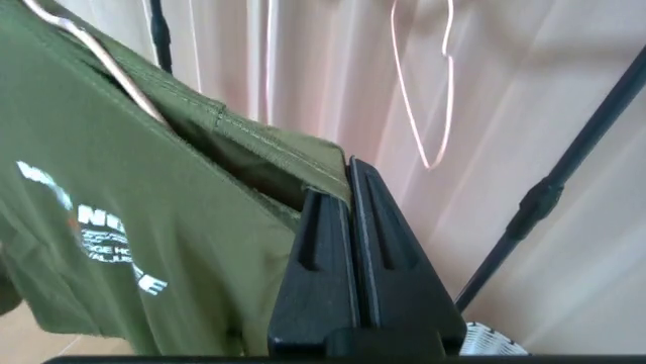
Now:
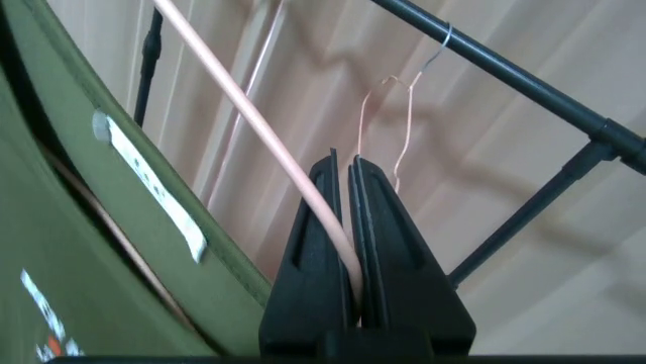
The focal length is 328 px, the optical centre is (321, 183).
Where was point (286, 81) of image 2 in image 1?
[301, 23]
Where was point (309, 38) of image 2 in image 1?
out of view
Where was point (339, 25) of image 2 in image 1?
out of view
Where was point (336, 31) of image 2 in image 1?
out of view
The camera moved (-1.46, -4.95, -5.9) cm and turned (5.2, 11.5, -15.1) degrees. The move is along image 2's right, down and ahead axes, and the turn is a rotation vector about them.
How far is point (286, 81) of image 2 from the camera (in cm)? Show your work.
In image 1: (301, 23)
Lens distortion: small
With the camera's turn undone = (301, 23) rotated by (-5.2, -11.5, 15.1) degrees = (275, 47)
Shift in y = 47 − 81 = -34 px
Pixels from centre = 47 − 183 = -136 px
Depth = (focal length × move down − pixels from centre × move ahead) ÷ shift = (328 × (-4.95) − (-136) × (-5.9)) ÷ (-34) = (-1623.6 − 802.4) ÷ (-34) = -2426 ÷ (-34) = 71.4 cm
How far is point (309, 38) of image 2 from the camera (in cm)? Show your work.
In image 1: out of view, so can't triangulate
Estimated depth ≈ 65.1 cm
